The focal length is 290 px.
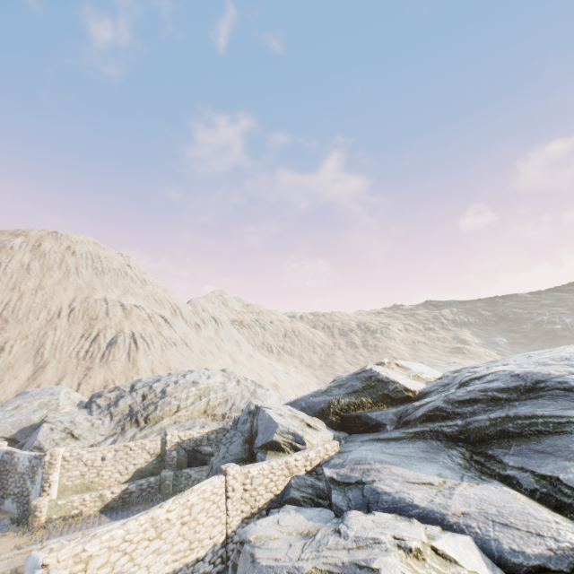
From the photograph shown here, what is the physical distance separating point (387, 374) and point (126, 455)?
55.7 feet

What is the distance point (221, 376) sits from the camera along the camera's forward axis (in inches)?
1235

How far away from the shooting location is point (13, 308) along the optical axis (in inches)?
2180

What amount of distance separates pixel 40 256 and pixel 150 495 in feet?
262

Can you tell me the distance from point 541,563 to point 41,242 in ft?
337

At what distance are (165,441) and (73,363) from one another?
132 feet

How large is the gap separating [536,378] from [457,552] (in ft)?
28.9

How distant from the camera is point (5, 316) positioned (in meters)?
53.2

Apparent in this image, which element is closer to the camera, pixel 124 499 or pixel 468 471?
pixel 468 471

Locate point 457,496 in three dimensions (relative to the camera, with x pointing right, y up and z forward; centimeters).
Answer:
(508, -623, 854)

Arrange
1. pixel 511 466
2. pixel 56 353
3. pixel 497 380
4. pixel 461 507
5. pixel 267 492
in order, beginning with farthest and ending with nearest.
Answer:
1. pixel 56 353
2. pixel 497 380
3. pixel 267 492
4. pixel 511 466
5. pixel 461 507

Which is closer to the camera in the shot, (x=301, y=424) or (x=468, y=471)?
(x=468, y=471)

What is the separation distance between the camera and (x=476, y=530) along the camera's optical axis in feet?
23.1

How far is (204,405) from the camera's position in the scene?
2558 cm

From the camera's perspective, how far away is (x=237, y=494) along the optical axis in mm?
11508

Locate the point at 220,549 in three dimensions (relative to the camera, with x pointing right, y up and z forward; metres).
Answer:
(-2.48, -9.73, 10.65)

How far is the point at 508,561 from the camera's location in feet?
20.6

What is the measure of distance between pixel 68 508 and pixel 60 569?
36.0ft

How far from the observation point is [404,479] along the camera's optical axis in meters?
10.0

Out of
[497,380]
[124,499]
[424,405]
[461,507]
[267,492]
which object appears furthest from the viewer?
[124,499]

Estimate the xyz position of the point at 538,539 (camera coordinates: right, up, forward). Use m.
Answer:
(5.62, -5.64, 6.41)

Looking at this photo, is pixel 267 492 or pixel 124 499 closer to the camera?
pixel 267 492

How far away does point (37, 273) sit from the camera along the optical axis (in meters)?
66.8
